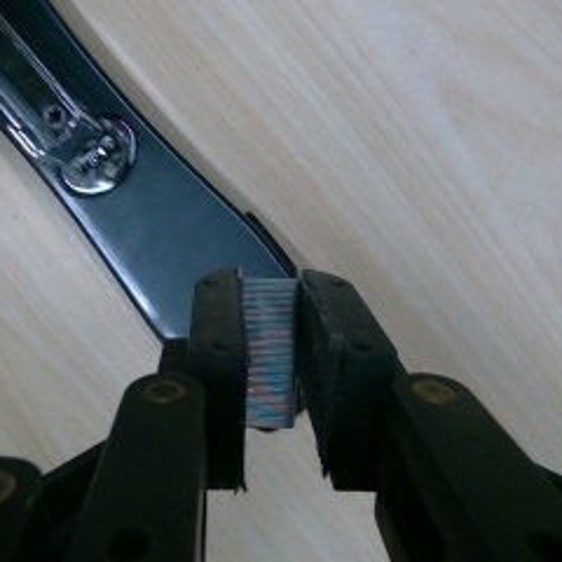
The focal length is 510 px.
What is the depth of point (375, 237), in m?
0.175
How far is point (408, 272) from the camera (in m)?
0.174
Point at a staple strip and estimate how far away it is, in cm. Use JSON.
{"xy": [270, 352], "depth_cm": 10.0}
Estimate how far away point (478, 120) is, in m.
0.170
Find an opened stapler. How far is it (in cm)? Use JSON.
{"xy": [118, 200], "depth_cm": 16.8}
